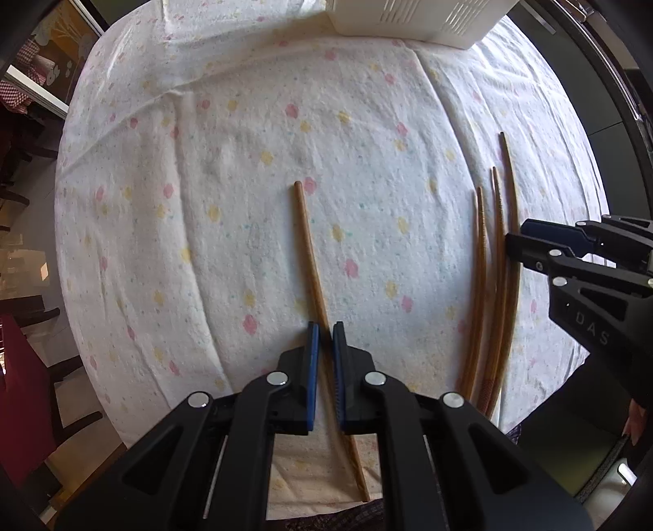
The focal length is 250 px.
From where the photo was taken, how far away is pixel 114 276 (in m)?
0.119

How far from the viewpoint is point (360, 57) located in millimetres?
127

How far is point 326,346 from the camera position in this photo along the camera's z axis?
0.129 meters

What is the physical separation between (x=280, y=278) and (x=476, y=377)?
0.477ft

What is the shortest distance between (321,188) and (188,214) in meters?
0.075

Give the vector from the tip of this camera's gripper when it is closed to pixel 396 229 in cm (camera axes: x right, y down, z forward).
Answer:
(4.0, -5.6, 0.1)

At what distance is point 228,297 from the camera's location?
12.6cm

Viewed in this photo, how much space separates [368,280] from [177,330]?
0.111m

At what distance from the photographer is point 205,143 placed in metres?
0.123

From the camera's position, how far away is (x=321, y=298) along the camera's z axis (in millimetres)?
129

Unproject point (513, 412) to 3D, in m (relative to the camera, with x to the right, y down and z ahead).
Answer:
(0.164, 0.125, 0.143)

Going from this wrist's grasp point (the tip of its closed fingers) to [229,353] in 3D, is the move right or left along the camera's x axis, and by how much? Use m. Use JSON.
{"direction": "left", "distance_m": 0.052}

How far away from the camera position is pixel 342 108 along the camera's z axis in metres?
0.128

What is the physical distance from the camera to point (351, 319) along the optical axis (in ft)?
0.429

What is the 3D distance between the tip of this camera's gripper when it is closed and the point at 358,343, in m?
0.020

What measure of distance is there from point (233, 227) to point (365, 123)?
0.316 ft

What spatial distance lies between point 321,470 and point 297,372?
0.369 feet

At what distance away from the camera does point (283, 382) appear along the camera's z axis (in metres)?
0.073

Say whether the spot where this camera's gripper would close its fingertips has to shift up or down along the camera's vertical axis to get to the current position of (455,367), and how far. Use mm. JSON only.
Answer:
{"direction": "down", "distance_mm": 28}

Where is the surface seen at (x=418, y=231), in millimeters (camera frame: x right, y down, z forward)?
(53, -21, 132)

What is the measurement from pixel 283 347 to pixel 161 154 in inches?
5.44

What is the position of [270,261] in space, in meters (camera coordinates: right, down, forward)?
(-0.027, -0.004, 0.127)
